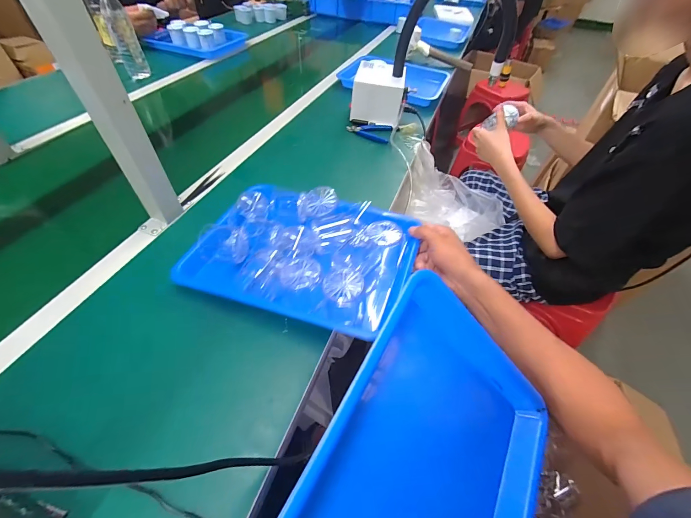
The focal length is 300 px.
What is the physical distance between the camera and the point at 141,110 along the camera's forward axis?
1003 millimetres

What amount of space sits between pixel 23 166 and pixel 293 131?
60.3 cm

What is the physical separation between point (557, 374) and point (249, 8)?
1.76 m

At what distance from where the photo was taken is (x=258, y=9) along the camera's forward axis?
4.545ft

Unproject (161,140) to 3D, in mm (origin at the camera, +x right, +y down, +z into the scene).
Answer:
(-669, -430, 1100)

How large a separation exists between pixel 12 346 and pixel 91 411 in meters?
0.15

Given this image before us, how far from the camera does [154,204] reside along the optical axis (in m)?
0.51

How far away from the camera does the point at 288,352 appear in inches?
16.46

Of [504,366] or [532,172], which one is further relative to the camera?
[532,172]

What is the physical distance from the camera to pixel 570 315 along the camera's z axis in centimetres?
82.0

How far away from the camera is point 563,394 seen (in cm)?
35.4

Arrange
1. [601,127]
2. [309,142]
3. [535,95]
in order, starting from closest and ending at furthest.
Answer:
[309,142] → [601,127] → [535,95]

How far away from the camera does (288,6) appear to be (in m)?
1.45

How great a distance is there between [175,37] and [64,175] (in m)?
0.71

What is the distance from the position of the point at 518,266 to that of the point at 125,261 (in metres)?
0.82

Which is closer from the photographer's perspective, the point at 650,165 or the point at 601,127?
the point at 650,165

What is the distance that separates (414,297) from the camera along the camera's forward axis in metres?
0.26

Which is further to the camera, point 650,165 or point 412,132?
point 412,132

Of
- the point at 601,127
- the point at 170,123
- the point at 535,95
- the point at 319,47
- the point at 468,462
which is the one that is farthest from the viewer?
the point at 535,95

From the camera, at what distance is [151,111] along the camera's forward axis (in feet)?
3.36

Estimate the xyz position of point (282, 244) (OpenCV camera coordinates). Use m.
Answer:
(-0.093, -0.021, 0.449)

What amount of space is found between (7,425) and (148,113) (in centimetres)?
101.3

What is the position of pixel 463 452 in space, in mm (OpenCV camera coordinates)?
(123, 201, 315)
